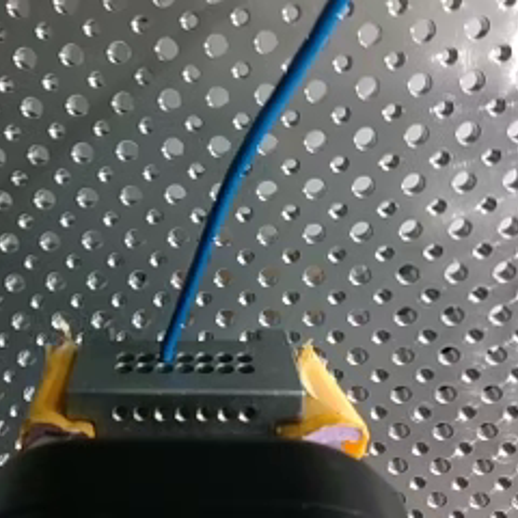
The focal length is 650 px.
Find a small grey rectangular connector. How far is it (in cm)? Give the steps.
Location: (227, 393)
Edges: (70, 384), (301, 384)
Span in pixels = 301 - 70 = 231 px
True span: about 4.1 cm
Depth = focal length * true span / span in pixels = 650 * 4.1 / 231 = 11.5 cm
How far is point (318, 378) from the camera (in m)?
0.122
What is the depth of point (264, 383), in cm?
11.4
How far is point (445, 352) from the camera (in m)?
0.304
